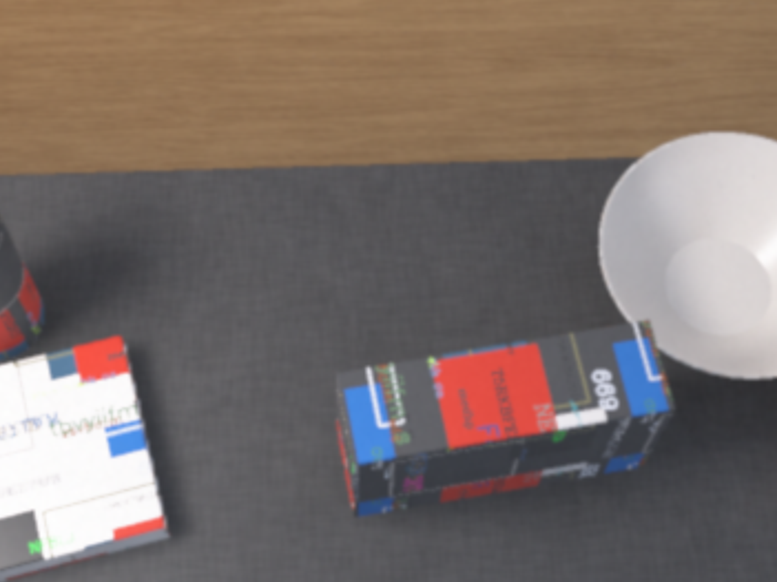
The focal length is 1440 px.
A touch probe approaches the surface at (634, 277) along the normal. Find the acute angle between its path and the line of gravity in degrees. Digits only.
44
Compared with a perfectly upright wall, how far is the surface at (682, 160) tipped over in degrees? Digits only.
39
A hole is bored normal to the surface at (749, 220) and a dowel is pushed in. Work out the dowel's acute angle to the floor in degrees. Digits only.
48
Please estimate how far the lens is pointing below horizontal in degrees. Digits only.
65
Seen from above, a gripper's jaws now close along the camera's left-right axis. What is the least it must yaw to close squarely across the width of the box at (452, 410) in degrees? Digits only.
77
